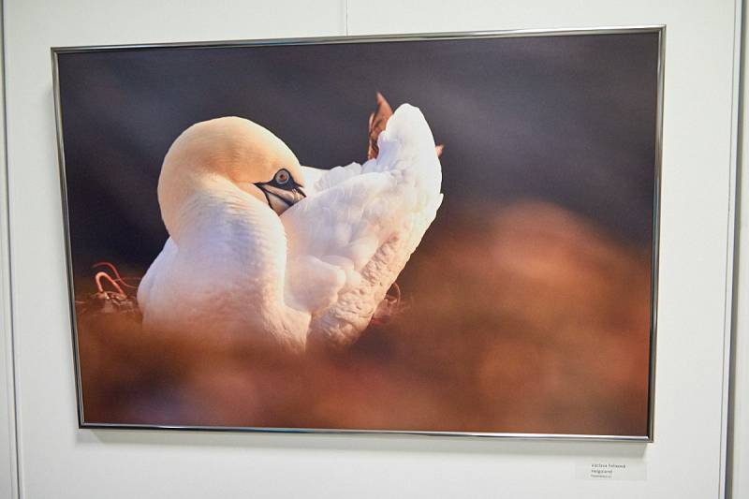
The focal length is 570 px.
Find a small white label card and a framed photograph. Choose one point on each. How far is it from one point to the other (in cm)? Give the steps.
Small white label card: pixel (610, 470), depth ~ 87.7 cm
Framed photograph: pixel (365, 232), depth ~ 84.6 cm
Offset across the image ~ 52.7 cm
Depth offset = 87.7 - 84.6 = 3.1 cm
Distance = sqrt(offset across the image**2 + depth offset**2) = sqrt(52.7**2 + 3.1**2) = 52.8 cm
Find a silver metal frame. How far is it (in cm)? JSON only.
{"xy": [378, 39], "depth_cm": 83.4}
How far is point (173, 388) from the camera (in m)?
0.895
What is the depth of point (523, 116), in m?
0.833
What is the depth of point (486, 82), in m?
0.832
